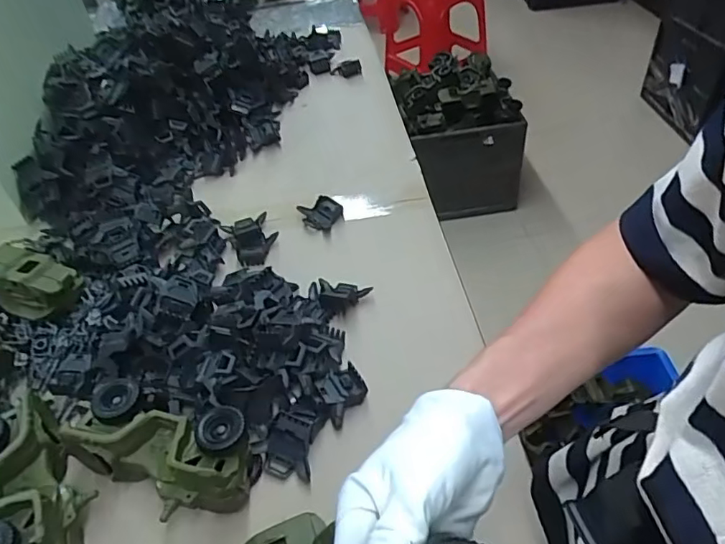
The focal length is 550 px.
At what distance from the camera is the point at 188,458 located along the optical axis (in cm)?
47.9

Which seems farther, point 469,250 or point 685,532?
point 469,250

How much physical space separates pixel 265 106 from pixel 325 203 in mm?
323

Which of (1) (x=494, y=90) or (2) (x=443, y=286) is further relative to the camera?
(1) (x=494, y=90)

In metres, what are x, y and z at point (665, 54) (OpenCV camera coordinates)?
(1.087, -0.783, 1.979)

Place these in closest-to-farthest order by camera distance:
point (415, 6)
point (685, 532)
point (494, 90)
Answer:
point (685, 532), point (494, 90), point (415, 6)

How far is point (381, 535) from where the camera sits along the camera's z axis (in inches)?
10.15

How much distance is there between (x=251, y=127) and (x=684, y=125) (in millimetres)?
1756

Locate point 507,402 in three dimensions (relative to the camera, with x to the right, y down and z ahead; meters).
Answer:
(0.085, 0.077, 0.322)

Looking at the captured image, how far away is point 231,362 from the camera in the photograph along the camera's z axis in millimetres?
564

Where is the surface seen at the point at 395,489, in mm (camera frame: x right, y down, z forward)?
(16, 106, 269)

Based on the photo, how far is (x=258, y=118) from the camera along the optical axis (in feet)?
3.191

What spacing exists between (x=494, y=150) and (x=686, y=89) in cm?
86.7

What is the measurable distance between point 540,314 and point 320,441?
288 millimetres

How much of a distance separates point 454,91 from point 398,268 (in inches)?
39.73

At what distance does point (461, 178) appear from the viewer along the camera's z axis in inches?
65.80

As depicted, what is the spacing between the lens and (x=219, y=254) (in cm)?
72.8

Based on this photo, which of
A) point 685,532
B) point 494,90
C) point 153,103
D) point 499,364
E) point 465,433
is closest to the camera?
point 685,532

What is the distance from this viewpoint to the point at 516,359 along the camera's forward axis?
33.4cm

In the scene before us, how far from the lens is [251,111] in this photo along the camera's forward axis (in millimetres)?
983

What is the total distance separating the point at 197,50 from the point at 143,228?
373 mm

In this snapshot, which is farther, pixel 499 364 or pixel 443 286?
pixel 443 286

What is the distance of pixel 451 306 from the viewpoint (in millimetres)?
835
